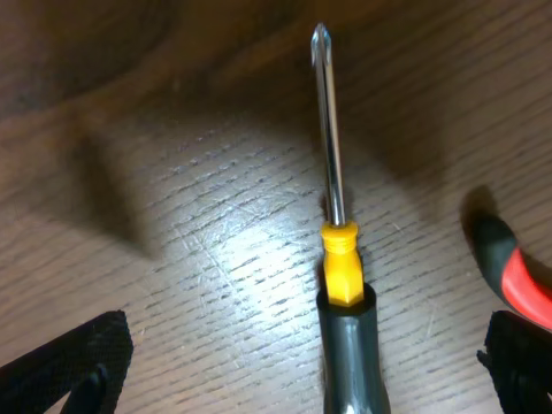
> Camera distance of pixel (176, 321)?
12.8cm.
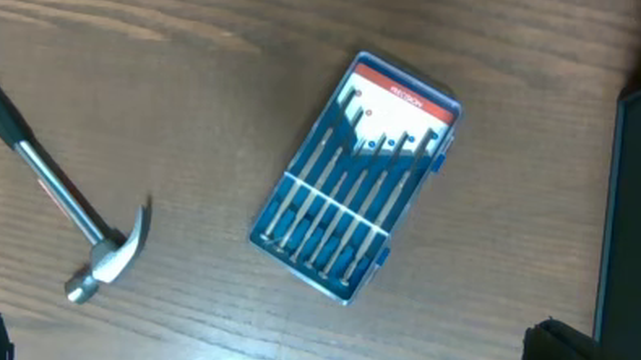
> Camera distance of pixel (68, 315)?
30.5cm.
